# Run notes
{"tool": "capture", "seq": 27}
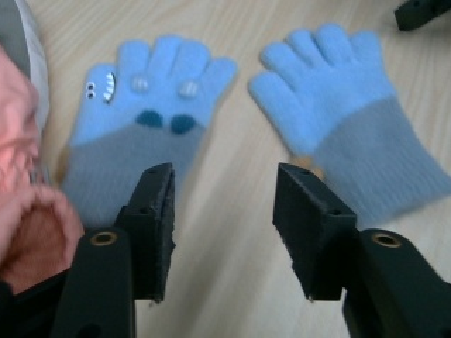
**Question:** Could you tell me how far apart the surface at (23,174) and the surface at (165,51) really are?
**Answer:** 12 centimetres

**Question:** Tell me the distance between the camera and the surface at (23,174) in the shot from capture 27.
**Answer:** 11 centimetres

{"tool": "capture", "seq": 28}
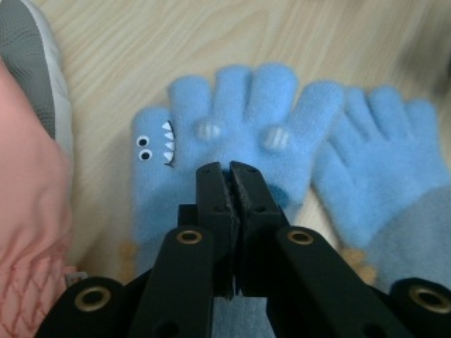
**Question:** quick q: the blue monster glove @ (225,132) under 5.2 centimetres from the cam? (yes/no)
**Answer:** no

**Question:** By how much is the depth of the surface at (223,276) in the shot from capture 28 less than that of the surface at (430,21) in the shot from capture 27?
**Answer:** 16 centimetres

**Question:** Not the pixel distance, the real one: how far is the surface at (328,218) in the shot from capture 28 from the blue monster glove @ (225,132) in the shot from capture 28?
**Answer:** 8 centimetres

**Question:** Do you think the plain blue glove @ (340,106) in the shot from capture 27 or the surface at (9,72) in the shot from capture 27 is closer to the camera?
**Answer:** the surface at (9,72) in the shot from capture 27

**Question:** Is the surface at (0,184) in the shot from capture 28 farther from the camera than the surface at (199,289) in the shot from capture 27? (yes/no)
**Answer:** no

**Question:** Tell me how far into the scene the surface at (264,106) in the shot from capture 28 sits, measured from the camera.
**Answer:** 13 centimetres

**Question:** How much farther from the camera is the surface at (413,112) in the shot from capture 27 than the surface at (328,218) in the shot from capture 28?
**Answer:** 3 centimetres

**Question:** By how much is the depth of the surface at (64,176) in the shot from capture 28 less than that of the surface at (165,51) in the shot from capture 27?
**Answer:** 8 centimetres

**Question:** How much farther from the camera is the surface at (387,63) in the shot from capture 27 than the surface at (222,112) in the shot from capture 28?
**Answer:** 8 centimetres

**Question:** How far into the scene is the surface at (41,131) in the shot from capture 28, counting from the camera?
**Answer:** 11 centimetres

